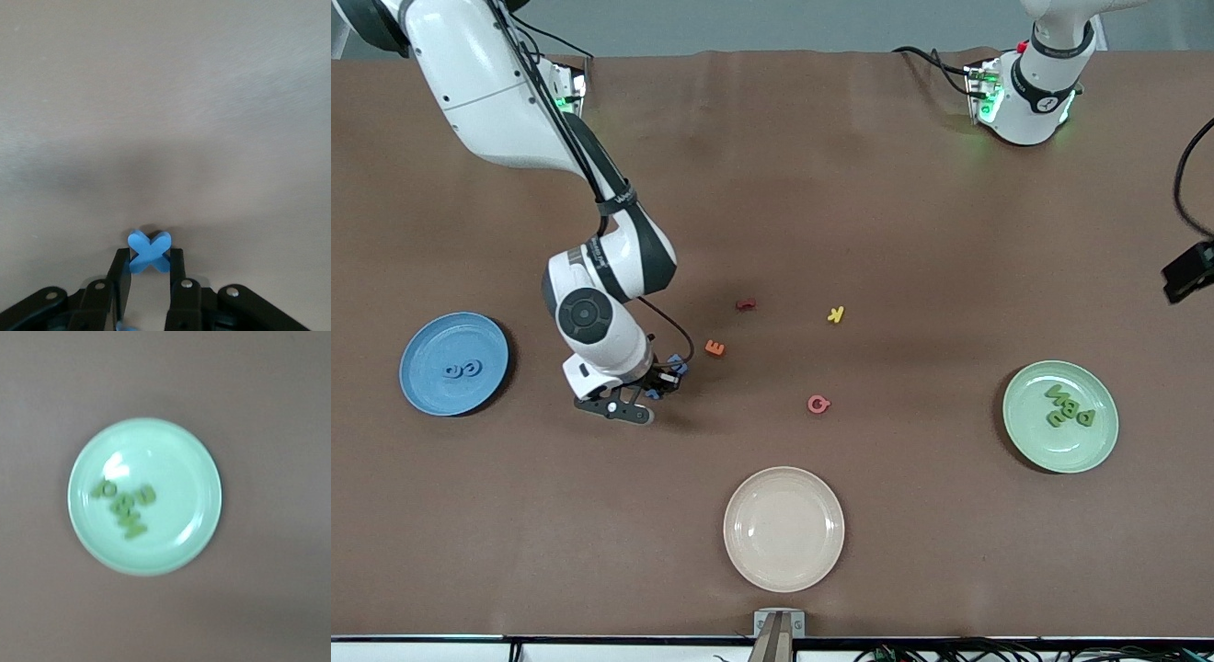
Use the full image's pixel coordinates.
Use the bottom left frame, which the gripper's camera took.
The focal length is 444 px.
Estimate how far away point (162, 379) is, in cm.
57.7
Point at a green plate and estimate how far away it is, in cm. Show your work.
Position in the image: (188, 477)
Opposite edges: (144, 418), (144, 575)
Apparent size = 575 - 418 = 157 px
Physical size ≈ 20.5 cm
Depth = focal length * physical size / apparent size = 444 * 20.5 / 157 = 58.0 cm
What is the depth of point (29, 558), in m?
0.62
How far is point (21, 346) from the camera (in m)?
0.58
